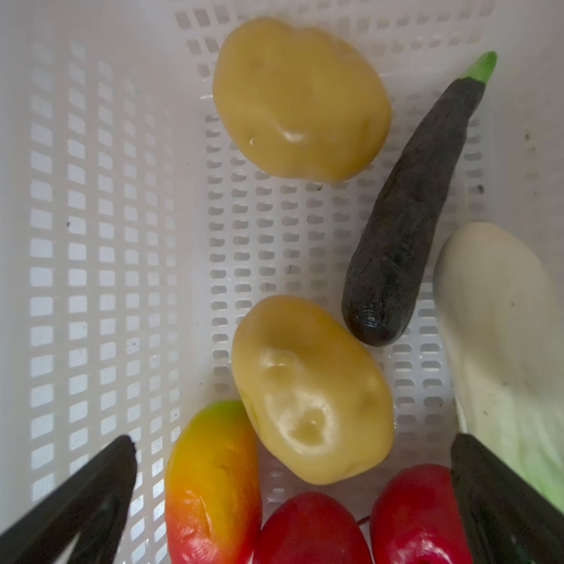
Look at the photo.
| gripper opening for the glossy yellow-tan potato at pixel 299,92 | 90 millimeters |
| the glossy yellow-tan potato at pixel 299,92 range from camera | 146 millimeters |
